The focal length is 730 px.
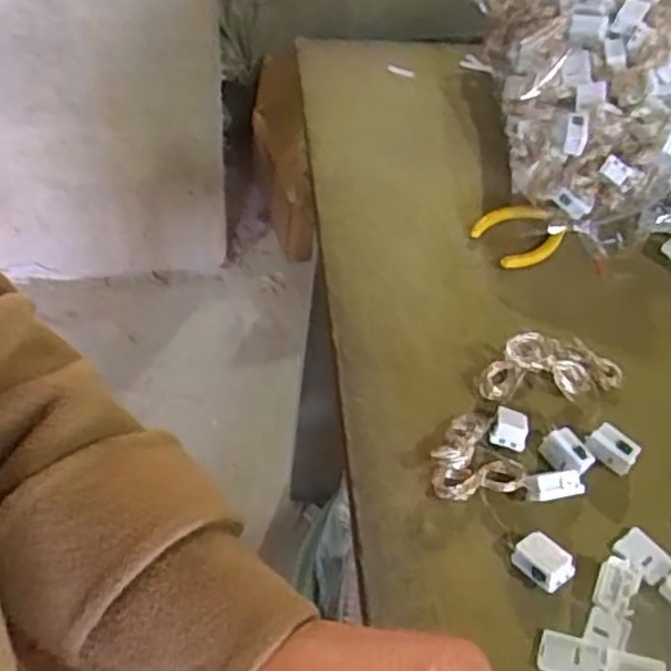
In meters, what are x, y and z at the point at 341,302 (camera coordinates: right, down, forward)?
(0.004, -0.021, 0.481)

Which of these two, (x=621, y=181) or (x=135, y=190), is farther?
(x=135, y=190)

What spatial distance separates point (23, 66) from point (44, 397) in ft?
2.94

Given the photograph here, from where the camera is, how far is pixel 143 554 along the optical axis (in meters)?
0.23

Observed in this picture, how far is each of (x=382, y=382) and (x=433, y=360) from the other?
0.04m

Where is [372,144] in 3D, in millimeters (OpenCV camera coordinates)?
(28, -149, 584)

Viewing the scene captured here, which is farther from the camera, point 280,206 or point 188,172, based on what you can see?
point 280,206

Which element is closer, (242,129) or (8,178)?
(8,178)

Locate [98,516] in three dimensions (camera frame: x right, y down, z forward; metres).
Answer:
(-0.080, 0.061, 0.243)

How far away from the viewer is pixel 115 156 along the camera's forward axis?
3.768 ft

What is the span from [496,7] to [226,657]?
0.55 metres

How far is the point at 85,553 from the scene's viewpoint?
0.781ft

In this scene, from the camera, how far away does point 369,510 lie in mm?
390

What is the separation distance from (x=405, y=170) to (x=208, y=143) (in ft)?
2.17

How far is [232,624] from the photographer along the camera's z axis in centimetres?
22.5

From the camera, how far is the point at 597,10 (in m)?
0.52

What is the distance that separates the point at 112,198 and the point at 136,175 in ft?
0.24

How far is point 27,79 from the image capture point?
3.376 feet

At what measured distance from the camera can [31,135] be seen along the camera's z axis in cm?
110.3

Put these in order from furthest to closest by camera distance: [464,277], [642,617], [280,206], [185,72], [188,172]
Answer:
[280,206], [188,172], [185,72], [464,277], [642,617]

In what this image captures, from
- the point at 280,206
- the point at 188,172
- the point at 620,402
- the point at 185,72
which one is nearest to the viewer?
the point at 620,402

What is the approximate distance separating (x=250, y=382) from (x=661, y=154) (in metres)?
0.92

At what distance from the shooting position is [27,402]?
27.2 cm
